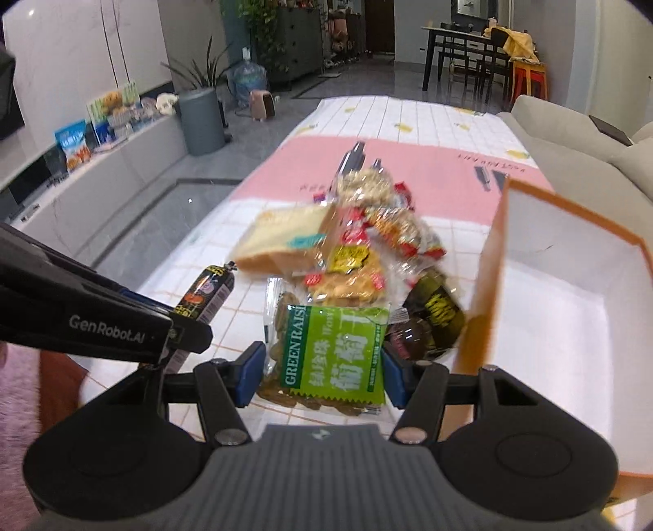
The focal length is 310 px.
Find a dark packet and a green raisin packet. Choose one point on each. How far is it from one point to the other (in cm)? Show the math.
Dark packet: pixel (437, 311), depth ≈ 25.5 cm
Green raisin packet: pixel (339, 360), depth ≈ 12.4 cm
Offset across the image ≈ 9.5 cm
Depth offset = 25.5 − 12.4 = 13.1 cm
Distance = √(offset across the image² + depth offset²) = √(9.5² + 13.1²) = 16.2 cm
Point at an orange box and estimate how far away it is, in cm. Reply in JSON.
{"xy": [531, 253], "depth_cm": 32.5}
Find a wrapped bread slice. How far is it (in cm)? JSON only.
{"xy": [282, 237], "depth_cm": 33.9}
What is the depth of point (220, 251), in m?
0.403
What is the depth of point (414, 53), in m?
3.656
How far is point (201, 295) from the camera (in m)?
0.162
